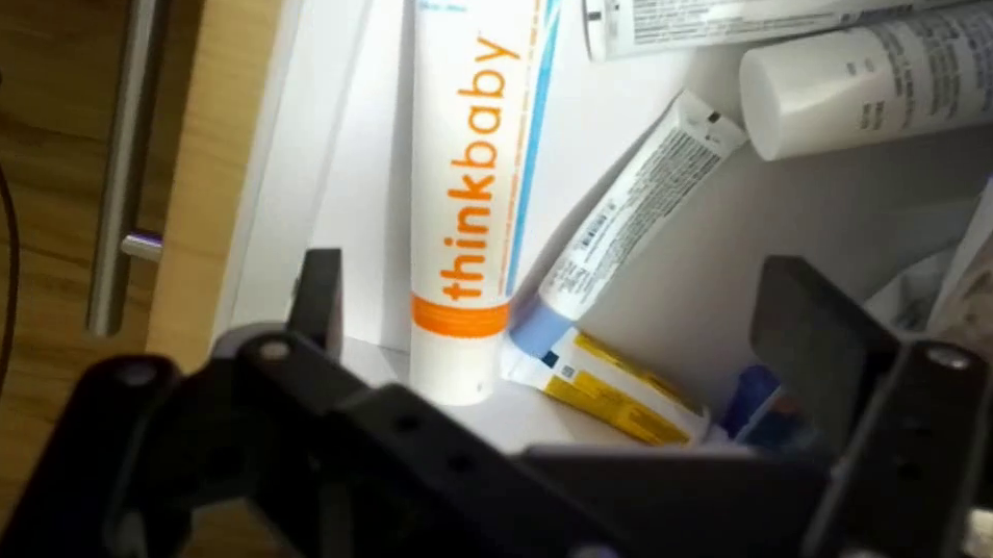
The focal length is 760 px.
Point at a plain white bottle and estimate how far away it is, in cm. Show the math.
Position in the image: (967, 65)
Opposite edges: (904, 20), (925, 132)
Apparent span = sqrt((925 - 904)^2 + (132 - 20)^2) = 114 px
Actual span ≈ 3.5 cm
Depth = focal length * actual span / apparent span = 760 * 3.5 / 114 = 23.3 cm
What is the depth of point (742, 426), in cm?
28.8
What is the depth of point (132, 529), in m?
0.081
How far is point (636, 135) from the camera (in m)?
0.267
